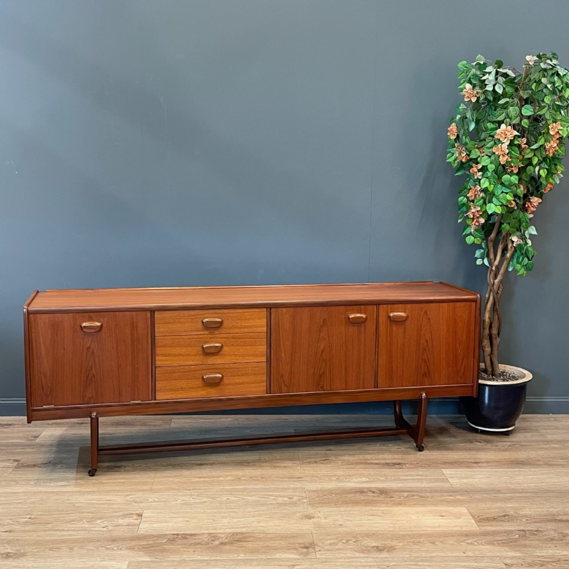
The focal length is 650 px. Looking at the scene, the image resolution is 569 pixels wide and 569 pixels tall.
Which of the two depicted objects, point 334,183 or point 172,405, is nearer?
point 172,405

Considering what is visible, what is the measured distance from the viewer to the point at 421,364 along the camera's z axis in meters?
2.88

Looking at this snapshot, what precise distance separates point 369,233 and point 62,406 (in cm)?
168

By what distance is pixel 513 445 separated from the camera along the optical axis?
3025mm

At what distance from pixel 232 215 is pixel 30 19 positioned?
129 centimetres

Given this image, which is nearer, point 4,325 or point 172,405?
point 172,405

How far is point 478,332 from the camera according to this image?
291 centimetres

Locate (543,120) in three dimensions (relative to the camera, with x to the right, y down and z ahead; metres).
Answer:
(1.17, -0.75, 2.95)

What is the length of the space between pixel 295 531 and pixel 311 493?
0.28m

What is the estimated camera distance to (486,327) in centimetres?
317

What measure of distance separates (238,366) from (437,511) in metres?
0.96

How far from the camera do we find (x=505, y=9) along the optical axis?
3.22 m

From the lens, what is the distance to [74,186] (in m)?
3.14

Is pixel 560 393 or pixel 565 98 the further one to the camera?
pixel 560 393

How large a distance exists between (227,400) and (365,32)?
1.88m

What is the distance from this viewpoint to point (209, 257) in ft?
10.6

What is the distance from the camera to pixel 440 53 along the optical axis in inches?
127

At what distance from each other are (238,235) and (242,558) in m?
1.63

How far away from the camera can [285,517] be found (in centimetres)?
232

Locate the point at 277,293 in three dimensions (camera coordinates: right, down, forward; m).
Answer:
(-0.03, 0.04, 2.88)

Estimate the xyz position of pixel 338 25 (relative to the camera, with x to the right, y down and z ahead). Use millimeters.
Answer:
(264, -1255, 3156)
